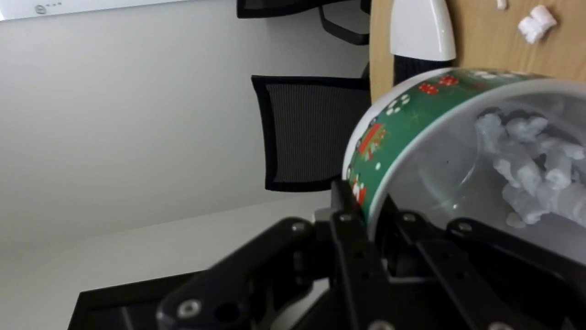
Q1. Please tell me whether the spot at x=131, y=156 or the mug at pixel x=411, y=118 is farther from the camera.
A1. spot at x=131, y=156

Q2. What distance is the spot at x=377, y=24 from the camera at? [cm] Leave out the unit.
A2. 58.5

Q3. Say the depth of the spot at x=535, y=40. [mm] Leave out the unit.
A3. 290

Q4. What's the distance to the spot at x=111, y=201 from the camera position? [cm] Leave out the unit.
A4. 169.3

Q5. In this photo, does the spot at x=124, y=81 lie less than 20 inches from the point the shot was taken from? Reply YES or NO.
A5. NO.

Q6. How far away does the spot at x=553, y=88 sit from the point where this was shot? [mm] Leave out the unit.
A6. 116

